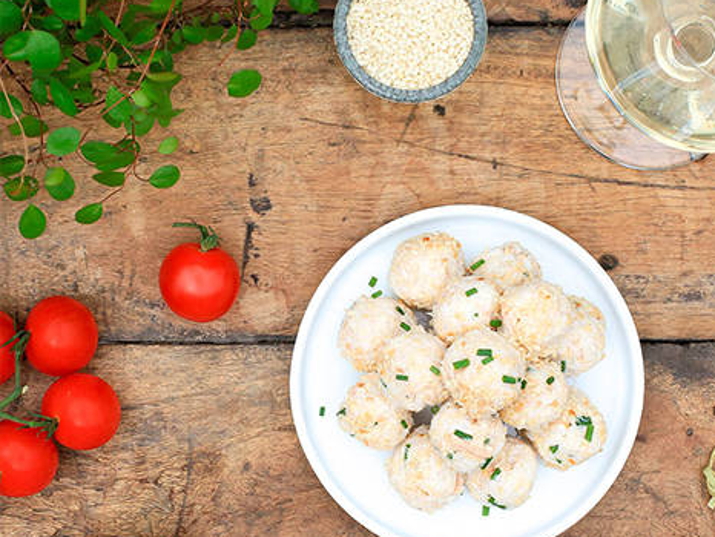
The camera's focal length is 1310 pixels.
Q: Let's figure out how wide the rice ball seen at (484, 372) is.
[A] 3 cm
[B] 2 cm
[C] 5 cm
A: A
Q: Measure the rice ball on plate seen at (571, 433) for me, longest side.
[A] 22 cm
[B] 6 cm
[C] 11 cm
[D] 3 cm
A: D
Q: What's the z-distance of the rice ball on plate seen at (571, 433) from the camera?
[A] 78 cm
[B] 51 cm
A: B
Q: Please work out how wide the red cherry tomato seen at (200, 278) is.
[A] 2 cm
[B] 1 cm
[C] 3 cm
A: C
Q: What distance is the rice ball seen at (484, 372) from the camera at?
[A] 203 cm
[B] 99 cm
[C] 416 cm
[D] 49 cm
A: D
